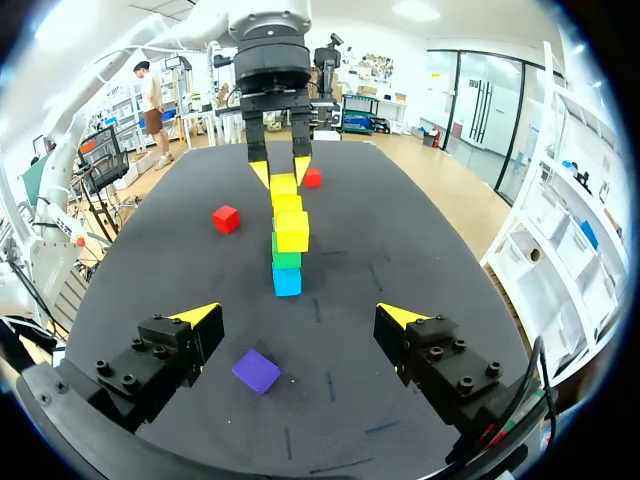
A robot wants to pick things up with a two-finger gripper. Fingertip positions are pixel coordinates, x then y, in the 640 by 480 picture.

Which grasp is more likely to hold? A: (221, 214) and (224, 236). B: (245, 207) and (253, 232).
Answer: A

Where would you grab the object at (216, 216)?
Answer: [[212, 219], [237, 234]]

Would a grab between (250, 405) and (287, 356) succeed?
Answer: Yes

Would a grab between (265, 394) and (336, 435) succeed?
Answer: No

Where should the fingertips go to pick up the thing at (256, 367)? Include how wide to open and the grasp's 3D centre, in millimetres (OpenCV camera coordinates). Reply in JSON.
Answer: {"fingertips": [[238, 357], [284, 392]], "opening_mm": 56, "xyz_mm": [-44, 133, 162]}

